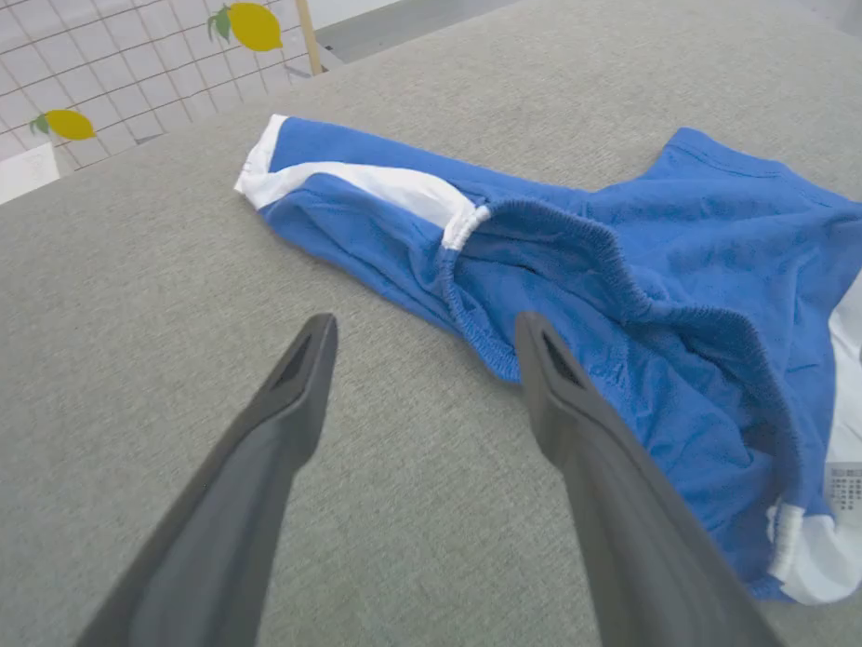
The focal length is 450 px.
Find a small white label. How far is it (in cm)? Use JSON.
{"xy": [857, 480], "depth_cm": 17.8}
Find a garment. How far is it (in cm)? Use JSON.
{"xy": [700, 271], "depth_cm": 23.0}
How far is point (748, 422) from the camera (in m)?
0.182
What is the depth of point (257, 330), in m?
0.225
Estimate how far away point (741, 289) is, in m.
0.223
